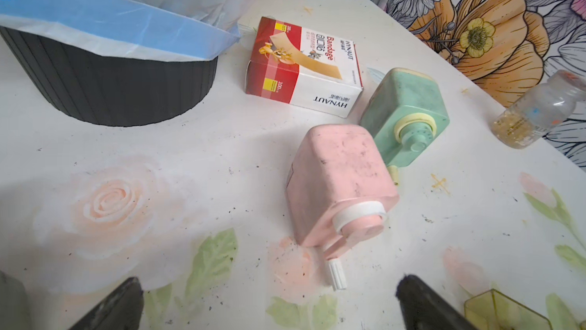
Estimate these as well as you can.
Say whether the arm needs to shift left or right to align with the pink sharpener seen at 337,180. Right
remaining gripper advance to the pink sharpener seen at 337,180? 3.2in
